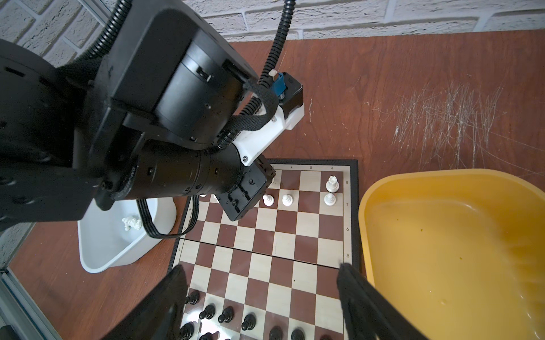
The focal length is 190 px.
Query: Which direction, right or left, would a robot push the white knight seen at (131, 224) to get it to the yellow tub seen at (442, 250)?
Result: right
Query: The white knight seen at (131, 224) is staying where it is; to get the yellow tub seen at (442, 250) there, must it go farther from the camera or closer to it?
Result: farther
